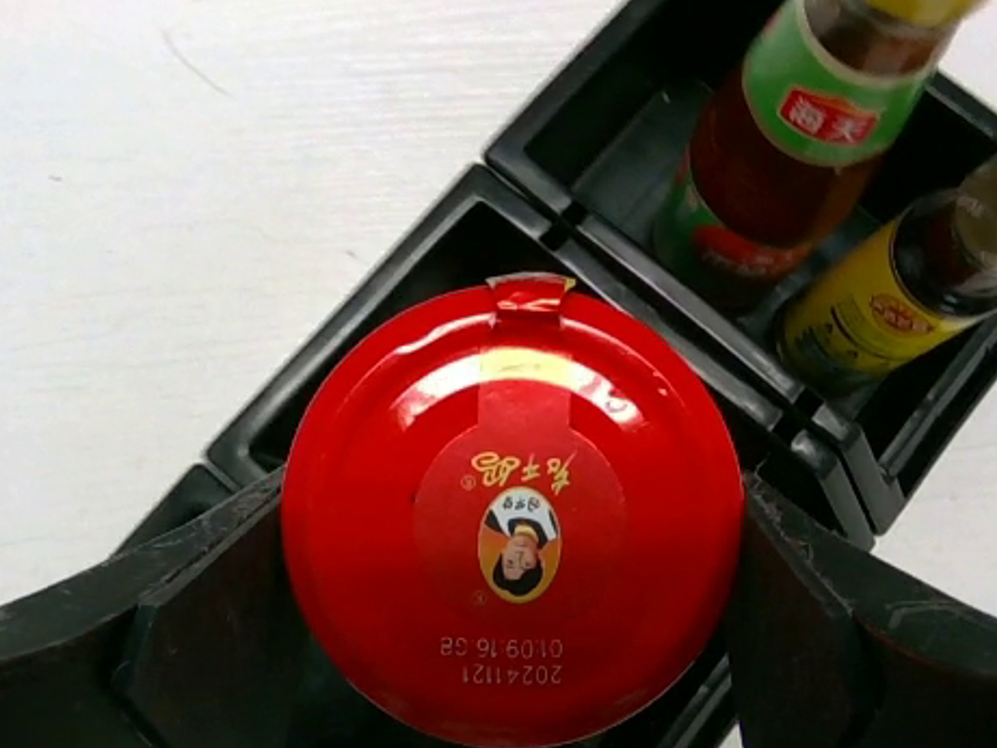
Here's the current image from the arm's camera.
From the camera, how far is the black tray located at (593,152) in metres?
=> 0.328m
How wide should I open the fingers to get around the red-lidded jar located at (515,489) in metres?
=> 0.065m
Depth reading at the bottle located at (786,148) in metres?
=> 0.206m
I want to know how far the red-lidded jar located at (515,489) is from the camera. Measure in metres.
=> 0.115m
